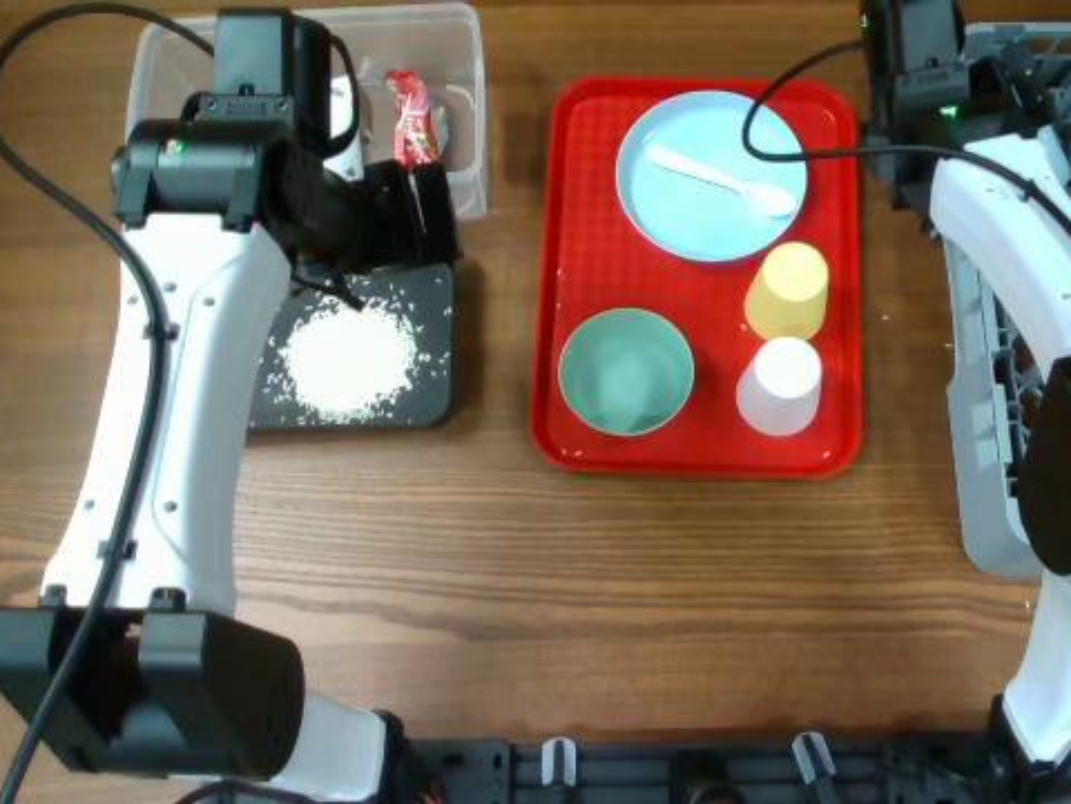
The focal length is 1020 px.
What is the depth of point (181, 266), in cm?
45.5
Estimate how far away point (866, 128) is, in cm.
84.2
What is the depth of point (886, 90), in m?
0.698
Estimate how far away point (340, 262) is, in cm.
63.8
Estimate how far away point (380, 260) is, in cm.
65.6
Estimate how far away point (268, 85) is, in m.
0.533
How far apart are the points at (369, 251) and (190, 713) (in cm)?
32.6
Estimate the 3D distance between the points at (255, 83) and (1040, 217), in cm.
42.8
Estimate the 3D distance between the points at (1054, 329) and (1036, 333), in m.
0.026
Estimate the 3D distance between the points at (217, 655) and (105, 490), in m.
0.085
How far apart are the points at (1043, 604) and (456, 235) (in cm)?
43.7
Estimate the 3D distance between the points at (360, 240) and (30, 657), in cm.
31.5
